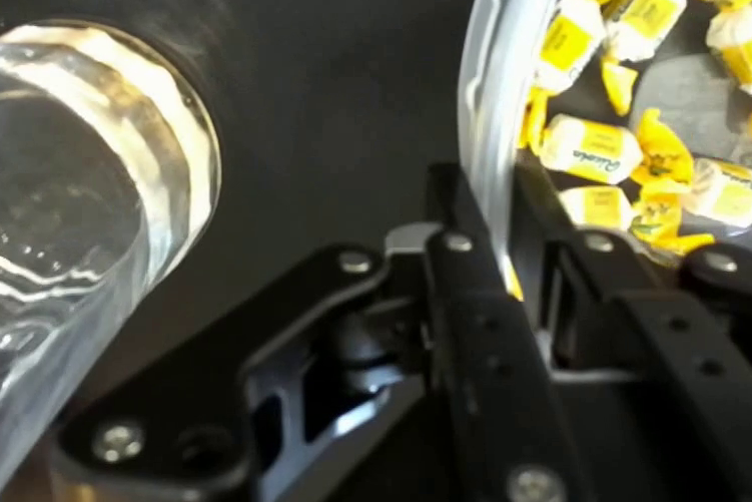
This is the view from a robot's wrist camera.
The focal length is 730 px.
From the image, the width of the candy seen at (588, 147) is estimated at 0.6 inches.
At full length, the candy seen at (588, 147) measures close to 1.1 inches.
